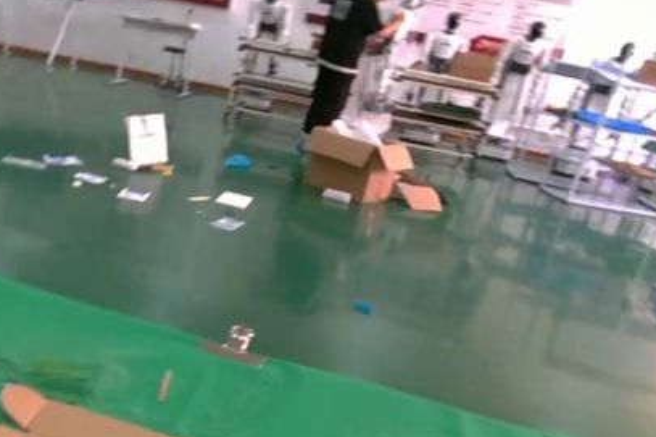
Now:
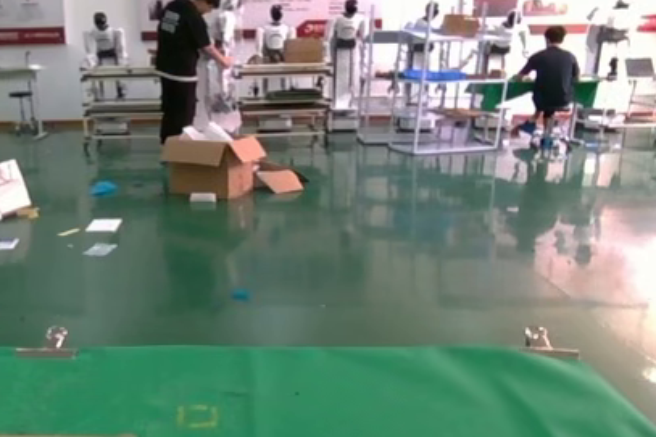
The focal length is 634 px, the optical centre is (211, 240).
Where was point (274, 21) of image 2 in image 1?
[448, 29]
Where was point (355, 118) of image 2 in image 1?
[508, 148]
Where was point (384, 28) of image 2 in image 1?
[566, 60]
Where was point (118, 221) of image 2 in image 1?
[249, 199]
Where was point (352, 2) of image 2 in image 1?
[539, 26]
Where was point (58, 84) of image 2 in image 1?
[213, 48]
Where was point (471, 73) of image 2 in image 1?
out of view
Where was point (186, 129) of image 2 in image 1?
[335, 122]
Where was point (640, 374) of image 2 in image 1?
out of view
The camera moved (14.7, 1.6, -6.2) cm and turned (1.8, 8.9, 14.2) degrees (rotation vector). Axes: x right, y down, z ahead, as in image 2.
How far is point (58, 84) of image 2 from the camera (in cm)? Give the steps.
Same point in image 1: (213, 48)
Lens distortion: small
Without the rotation = (213, 48) rotated by (-1.8, -8.9, -14.2) degrees = (70, 84)
Shift in x = 70 - 58 = 12 px
Pixels from centre = 70 - 211 = -141 px
Depth = (focal length · move right - pixels from centre · move ahead) / shift = (634 · 14.7 - (-141) · (-6.2)) / 12 = (9319.8 - 874.2) / 12 = 8445.6 / 12 = 703.8 cm
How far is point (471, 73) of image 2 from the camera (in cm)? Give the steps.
Same point in image 1: out of view, so can't triangulate
Depth ≈ 628.3 cm
